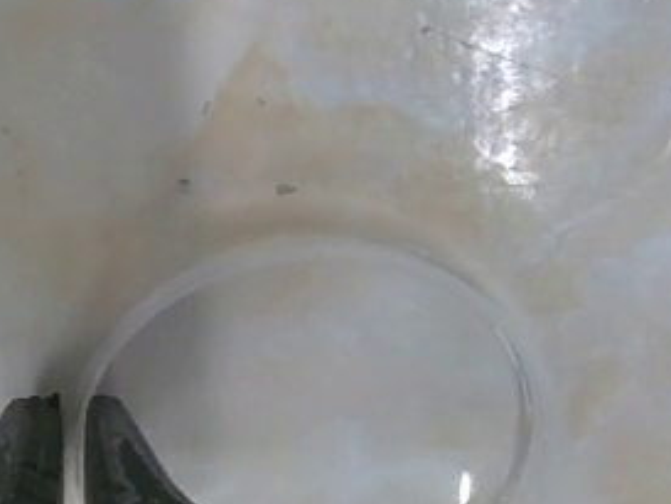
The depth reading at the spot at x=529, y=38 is 5.2 in.
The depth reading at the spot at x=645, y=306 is 5.8 in.
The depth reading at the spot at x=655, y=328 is 5.9 in.
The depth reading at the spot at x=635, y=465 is 6.3 in.
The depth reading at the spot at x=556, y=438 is 6.1 in.
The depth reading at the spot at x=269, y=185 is 5.3 in.
